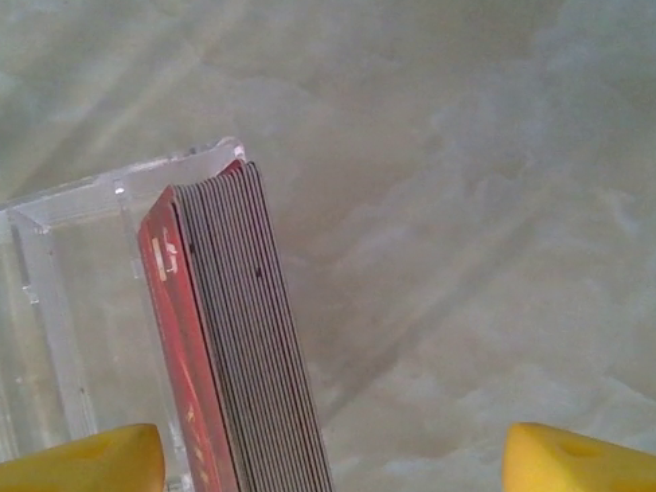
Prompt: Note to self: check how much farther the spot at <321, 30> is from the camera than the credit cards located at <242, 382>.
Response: 8.0 centimetres

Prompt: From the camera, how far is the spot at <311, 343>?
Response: 18.9 centimetres

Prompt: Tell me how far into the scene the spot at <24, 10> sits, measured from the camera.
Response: 19.3 centimetres

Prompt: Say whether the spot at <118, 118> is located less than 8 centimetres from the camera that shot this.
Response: No

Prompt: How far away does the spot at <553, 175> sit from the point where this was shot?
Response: 18.7 centimetres

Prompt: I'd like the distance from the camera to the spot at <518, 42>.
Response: 18.8 centimetres

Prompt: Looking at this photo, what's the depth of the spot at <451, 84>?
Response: 18.9 centimetres

